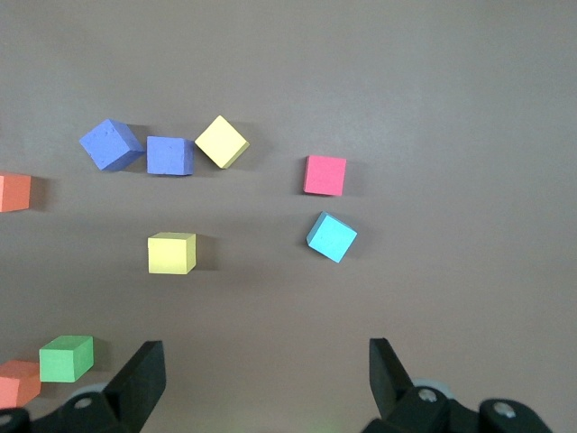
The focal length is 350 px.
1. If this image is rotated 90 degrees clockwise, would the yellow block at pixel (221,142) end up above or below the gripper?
Above
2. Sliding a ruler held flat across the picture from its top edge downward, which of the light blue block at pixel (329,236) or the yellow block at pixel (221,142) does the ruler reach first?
The yellow block
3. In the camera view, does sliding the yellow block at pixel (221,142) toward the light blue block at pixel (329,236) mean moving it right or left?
Right
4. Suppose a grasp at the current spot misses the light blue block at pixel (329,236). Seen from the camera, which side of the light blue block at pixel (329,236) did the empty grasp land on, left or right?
Left
